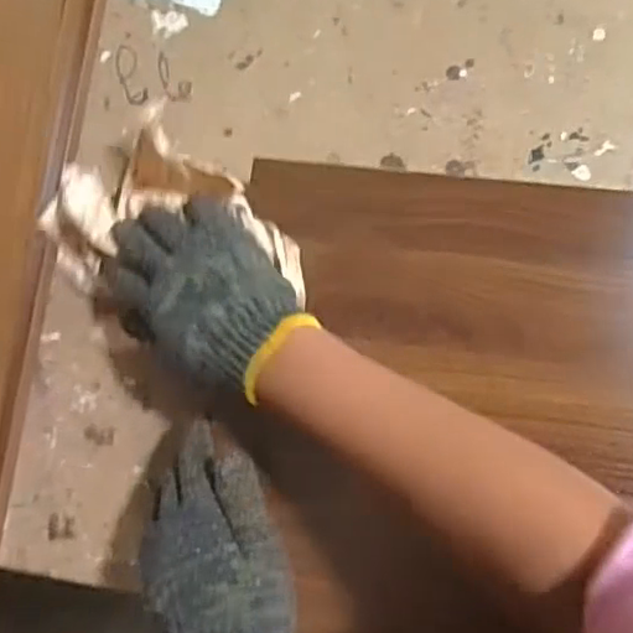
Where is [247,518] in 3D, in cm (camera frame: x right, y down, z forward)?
(-4.1, 12.0, 45.0)

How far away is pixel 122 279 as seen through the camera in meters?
0.52

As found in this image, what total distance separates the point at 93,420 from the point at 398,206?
10.90 inches

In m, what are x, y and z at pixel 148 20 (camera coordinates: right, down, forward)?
(-0.136, -0.241, 0.592)

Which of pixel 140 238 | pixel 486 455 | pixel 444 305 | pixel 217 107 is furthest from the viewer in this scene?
pixel 217 107

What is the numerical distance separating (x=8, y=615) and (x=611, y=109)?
1.30 metres

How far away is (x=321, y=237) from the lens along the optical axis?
1.639ft

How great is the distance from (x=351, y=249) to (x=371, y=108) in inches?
5.26

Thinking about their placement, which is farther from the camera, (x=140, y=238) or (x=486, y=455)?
(x=140, y=238)

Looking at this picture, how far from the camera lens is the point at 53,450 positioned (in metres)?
0.57

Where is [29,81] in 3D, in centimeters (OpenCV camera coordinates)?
(-19.5, -16.1, 50.4)

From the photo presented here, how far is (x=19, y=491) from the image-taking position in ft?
1.87

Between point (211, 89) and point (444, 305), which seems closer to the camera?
point (444, 305)

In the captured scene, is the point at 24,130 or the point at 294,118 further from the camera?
the point at 294,118

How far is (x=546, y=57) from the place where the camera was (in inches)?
21.36

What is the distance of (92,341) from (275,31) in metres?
0.28

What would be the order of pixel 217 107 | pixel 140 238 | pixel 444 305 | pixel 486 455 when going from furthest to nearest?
pixel 217 107
pixel 140 238
pixel 444 305
pixel 486 455

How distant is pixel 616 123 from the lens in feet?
1.73

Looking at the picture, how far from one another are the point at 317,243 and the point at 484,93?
18.4 cm

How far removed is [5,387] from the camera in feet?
1.77

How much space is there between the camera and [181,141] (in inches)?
22.54

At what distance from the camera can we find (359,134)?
0.56m

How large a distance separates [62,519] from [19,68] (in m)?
0.32
